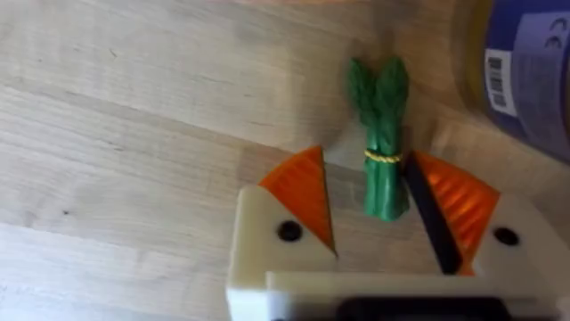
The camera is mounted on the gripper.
When pixel <381, 30> and pixel <194, 243> are compared by camera distance, the farther is pixel <194, 243>.
From where the picture was taken, the vegetable seen at <381, 143> is about 199 millimetres away.
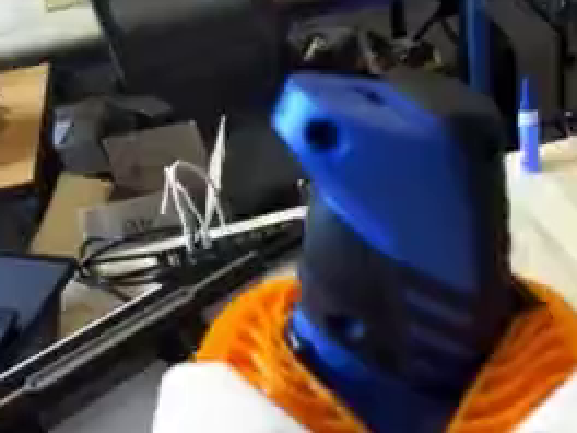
When pixel <431, 200> and pixel <140, 121> are compared by camera distance, the farther is pixel <140, 121>.
From where the picture was taken, pixel <165, 305> is about 303 millimetres away.
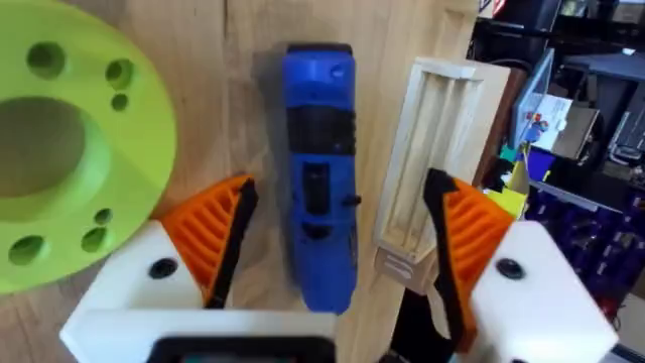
When the screwdriver seen at <319, 172> and the wooden block seen at <428, 160> are compared by camera distance, the farther is the wooden block.
From where the picture was taken, pixel <422, 262> is about 409 millimetres away.
